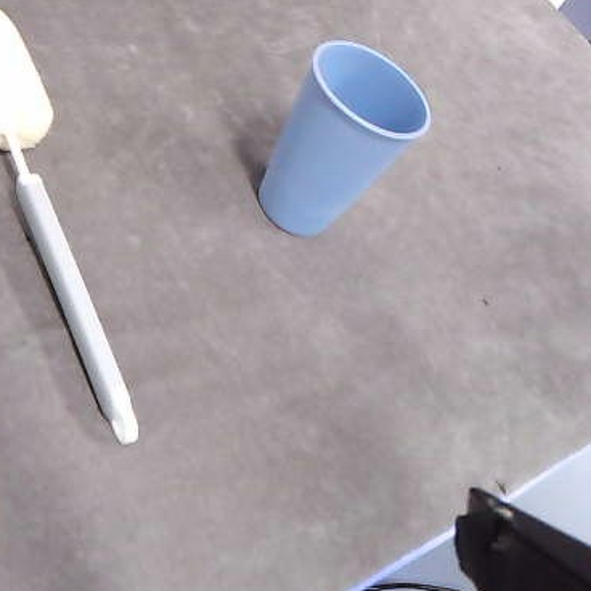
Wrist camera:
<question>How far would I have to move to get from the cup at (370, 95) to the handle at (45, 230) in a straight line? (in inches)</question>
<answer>Approx. 9.6 in.</answer>
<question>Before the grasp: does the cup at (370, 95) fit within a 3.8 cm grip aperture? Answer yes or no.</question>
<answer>No.</answer>
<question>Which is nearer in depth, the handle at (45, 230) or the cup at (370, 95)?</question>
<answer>The handle.</answer>
